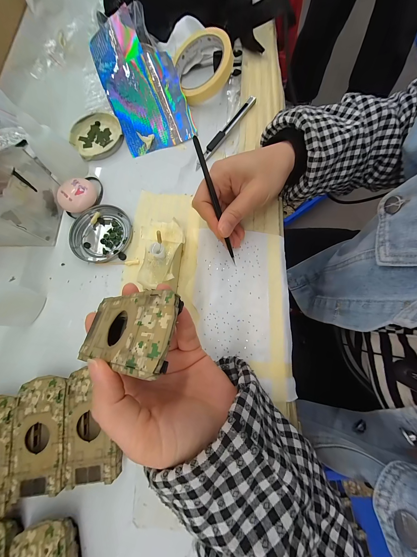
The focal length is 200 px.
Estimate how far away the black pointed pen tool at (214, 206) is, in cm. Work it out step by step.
Opposite edges: (194, 135), (233, 262)
True size across the view ≈ 14.0 cm
Size in pixels = √((233 − 194)² + (262 − 135)²) = 133 px
Depth = focal length × true size / size in pixels = 200 × 14.0 / 133 = 21.1 cm
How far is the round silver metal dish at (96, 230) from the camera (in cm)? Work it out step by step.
Opposite edges: (69, 234), (132, 234)
True size across the view ≈ 8.3 cm
Size in pixels = 132 − 69 = 63 px
Depth = focal length × true size / size in pixels = 200 × 8.3 / 63 = 26.3 cm
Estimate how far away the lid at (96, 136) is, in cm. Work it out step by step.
Opposite edges: (69, 137), (123, 137)
True size across the view ≈ 8.2 cm
Size in pixels = 123 − 69 = 54 px
Depth = focal length × true size / size in pixels = 200 × 8.2 / 54 = 30.4 cm
